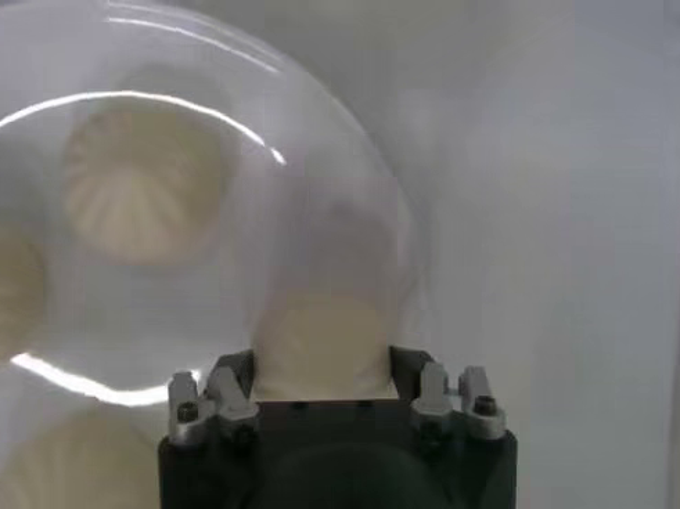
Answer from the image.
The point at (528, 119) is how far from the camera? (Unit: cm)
32.3 centimeters
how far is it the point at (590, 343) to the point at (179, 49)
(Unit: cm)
32.9 centimeters
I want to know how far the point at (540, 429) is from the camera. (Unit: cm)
32.3 centimeters
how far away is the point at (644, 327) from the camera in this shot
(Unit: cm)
34.1 centimeters
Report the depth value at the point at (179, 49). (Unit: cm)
24.8 centimeters
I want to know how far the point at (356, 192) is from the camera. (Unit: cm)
27.7 centimeters
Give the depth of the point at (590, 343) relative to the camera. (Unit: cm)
33.2 centimeters
